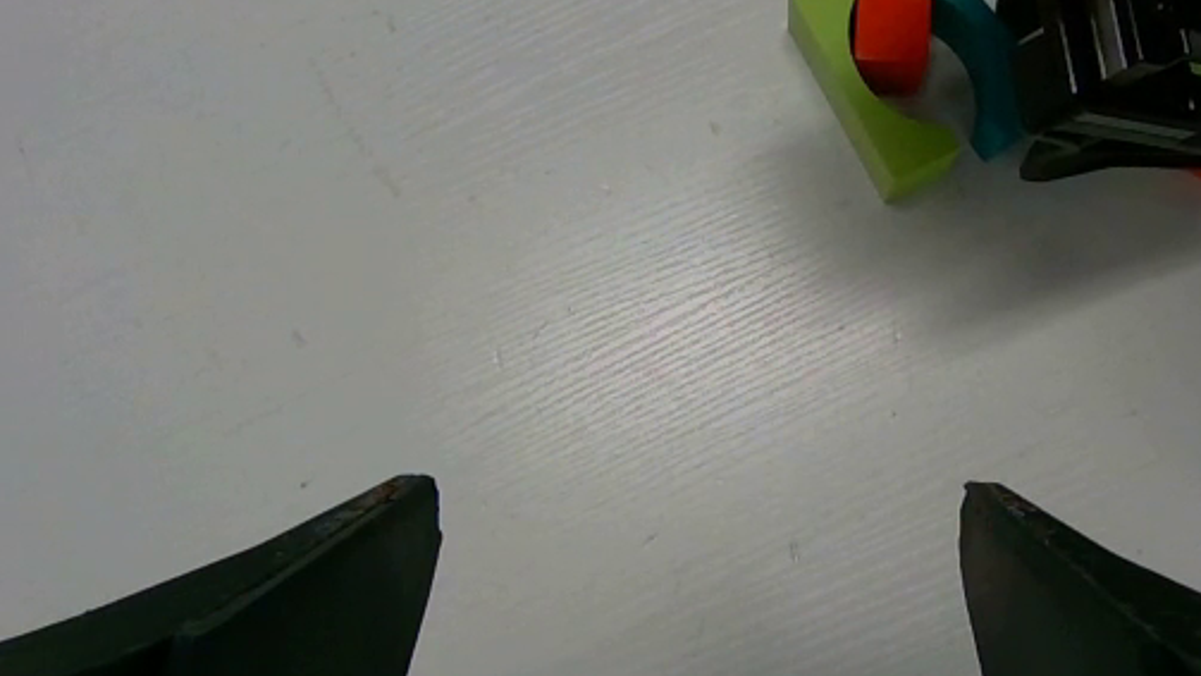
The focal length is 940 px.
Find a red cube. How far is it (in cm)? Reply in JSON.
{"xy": [891, 22], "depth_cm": 31.1}
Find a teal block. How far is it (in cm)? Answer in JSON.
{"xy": [965, 22], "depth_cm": 31.2}
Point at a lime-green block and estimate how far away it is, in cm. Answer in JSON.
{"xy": [906, 154], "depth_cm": 30.6}
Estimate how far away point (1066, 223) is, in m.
0.326
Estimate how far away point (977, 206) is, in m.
0.328
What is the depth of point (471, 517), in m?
0.325
